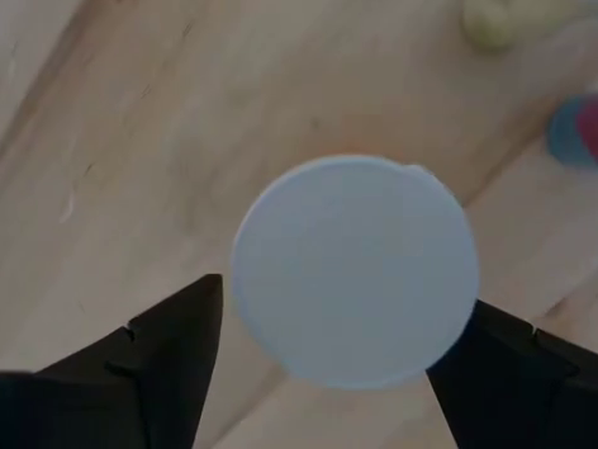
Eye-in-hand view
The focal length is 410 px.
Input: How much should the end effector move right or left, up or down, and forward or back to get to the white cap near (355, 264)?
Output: right by 0.3 cm, up by 2.3 cm and back by 2.9 cm
